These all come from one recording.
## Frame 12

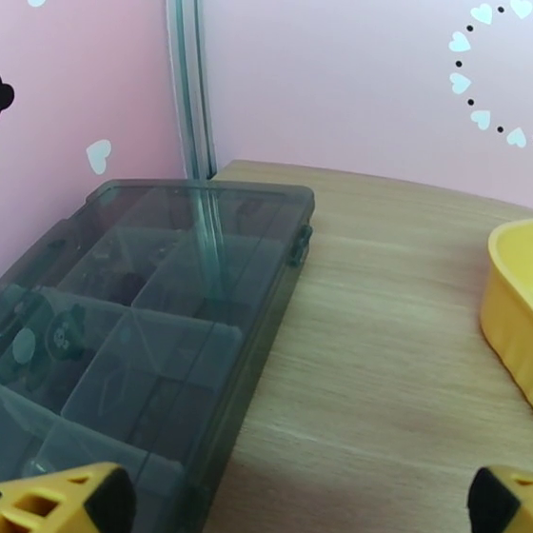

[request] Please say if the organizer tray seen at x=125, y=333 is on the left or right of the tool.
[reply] Left, judging by the image.
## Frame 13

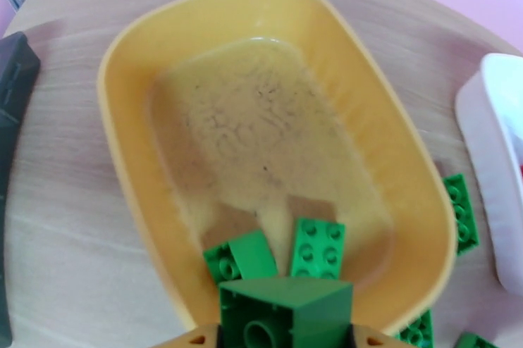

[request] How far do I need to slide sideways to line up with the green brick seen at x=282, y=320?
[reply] Roughly 0.3 centimetres to the left.
